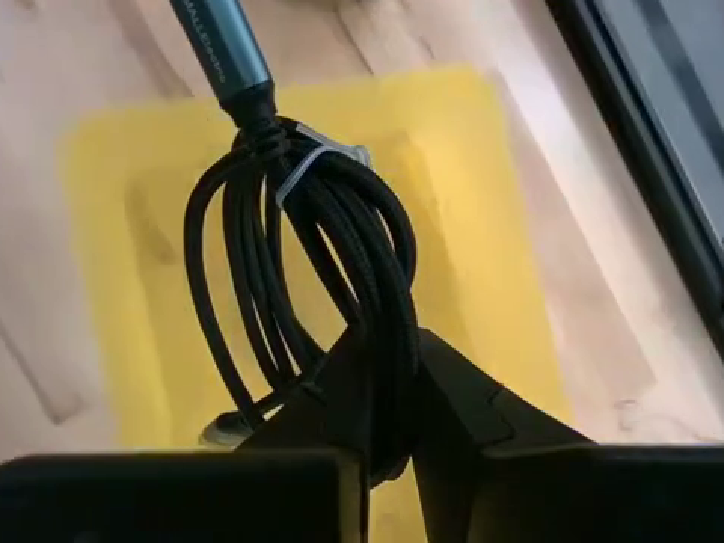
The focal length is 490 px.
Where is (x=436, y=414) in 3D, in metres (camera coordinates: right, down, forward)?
(0.011, 0.022, 0.076)

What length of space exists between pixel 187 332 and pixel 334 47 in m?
0.177

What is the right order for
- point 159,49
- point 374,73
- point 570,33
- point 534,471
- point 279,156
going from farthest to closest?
point 570,33, point 374,73, point 159,49, point 279,156, point 534,471

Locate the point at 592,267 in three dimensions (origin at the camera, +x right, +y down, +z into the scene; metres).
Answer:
(0.145, -0.002, 0.314)

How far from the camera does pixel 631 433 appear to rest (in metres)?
0.315

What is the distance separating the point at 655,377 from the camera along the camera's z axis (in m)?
0.322

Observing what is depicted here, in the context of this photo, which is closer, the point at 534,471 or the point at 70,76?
the point at 534,471

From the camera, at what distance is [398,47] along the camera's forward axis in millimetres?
289

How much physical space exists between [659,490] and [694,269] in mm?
349

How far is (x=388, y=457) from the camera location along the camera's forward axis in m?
0.089

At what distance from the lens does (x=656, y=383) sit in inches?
12.65

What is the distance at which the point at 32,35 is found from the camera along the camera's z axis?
9.37 inches

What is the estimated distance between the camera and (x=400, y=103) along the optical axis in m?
0.260

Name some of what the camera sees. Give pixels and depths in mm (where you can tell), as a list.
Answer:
- evenly lit yellow bin (156, 211): 249 mm
- black coiled cable (383, 272)

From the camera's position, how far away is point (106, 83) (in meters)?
0.246

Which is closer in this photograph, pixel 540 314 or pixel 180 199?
pixel 180 199

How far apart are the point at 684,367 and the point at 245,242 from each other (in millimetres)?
330
